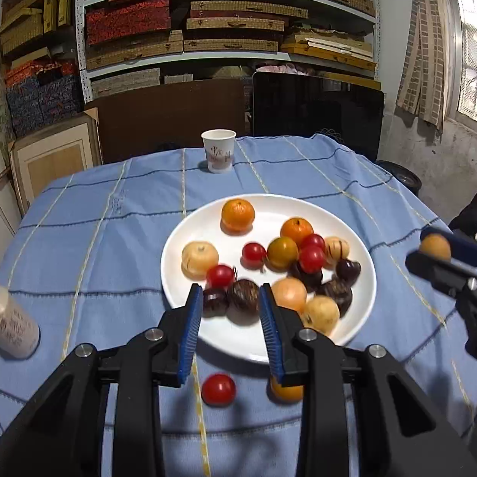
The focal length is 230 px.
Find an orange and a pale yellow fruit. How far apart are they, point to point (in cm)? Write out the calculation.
Orange: pixel (238, 215), depth ≈ 31.7 cm
Pale yellow fruit: pixel (200, 256), depth ≈ 25.9 cm
Gap across the image ≈ 6.7 cm
Depth gap = 31.7 - 25.9 = 5.8 cm
Straight-line distance = √(gap across the image² + depth gap²) = √(6.7² + 5.8²) = 8.9 cm
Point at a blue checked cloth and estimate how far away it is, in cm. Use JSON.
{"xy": [80, 263], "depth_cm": 29.9}
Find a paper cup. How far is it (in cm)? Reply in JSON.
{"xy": [219, 141], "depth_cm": 44.6}
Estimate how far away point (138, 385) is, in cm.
5.4
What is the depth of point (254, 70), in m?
1.155
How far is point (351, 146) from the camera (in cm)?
137.6
